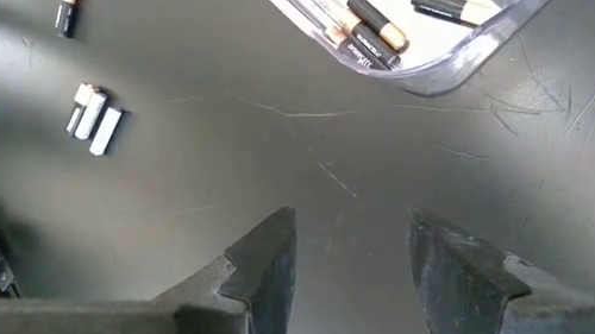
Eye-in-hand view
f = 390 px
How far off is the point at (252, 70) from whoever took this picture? Approx. 273 millimetres
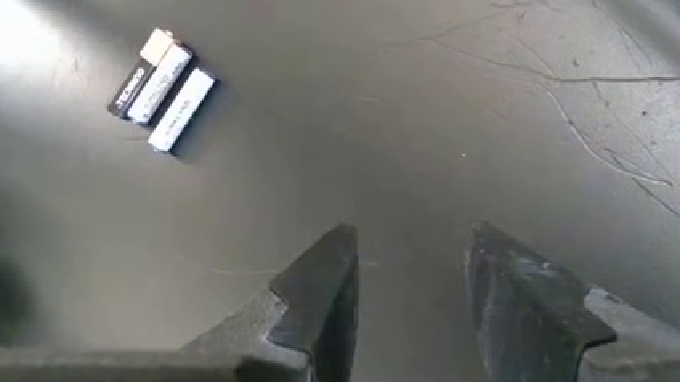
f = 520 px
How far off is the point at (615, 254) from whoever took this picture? Approx. 149 millimetres
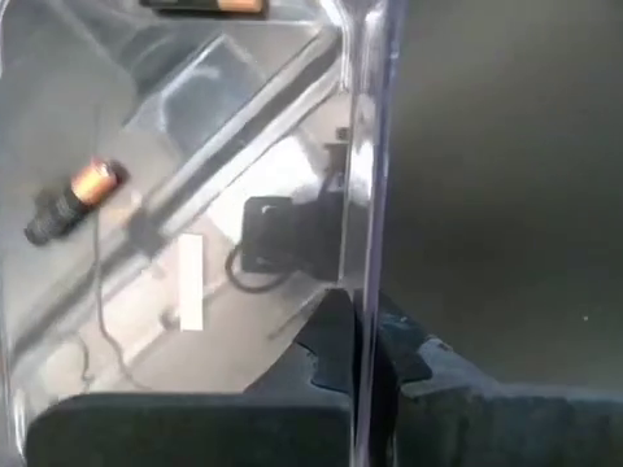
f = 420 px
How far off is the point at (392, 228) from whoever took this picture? Approx. 157 millimetres
